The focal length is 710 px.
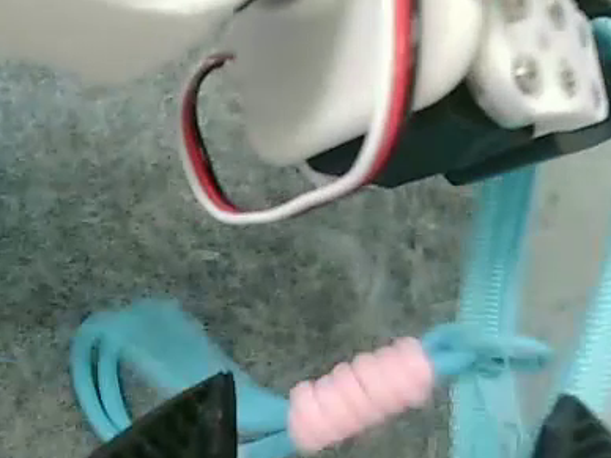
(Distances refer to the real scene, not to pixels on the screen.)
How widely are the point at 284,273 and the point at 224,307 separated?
2.3 cm

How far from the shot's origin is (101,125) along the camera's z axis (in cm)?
23.1

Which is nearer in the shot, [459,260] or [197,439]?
[197,439]

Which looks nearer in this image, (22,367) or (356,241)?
(22,367)

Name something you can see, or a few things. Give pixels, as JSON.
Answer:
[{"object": "teal cord", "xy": [162, 342]}]

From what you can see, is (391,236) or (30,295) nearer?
(30,295)

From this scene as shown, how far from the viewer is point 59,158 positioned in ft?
0.740

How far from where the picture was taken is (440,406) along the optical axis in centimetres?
23.4

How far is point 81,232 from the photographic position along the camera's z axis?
0.221 meters

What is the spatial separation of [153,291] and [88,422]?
0.044 m

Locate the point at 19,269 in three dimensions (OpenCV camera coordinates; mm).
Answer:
(-86, 12, 214)

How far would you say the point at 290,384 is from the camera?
22.4cm

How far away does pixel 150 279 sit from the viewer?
223mm

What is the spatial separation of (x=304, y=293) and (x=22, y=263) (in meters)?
0.088

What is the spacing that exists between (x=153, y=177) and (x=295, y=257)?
0.173 feet

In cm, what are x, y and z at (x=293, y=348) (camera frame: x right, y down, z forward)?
(-0.4, 3.9, 22.7)

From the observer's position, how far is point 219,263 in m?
0.229

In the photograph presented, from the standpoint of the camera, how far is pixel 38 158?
0.224 m
